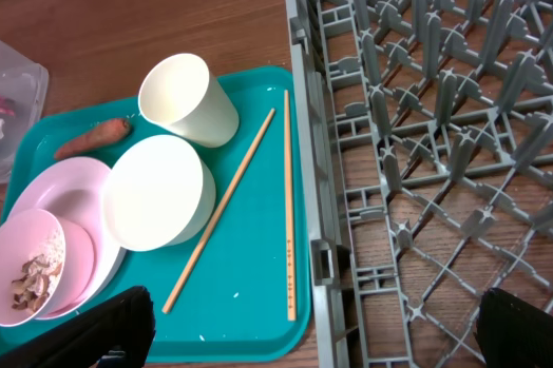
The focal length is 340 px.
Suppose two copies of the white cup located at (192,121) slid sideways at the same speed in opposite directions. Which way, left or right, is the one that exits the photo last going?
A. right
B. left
A
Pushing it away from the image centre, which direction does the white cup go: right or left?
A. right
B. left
B
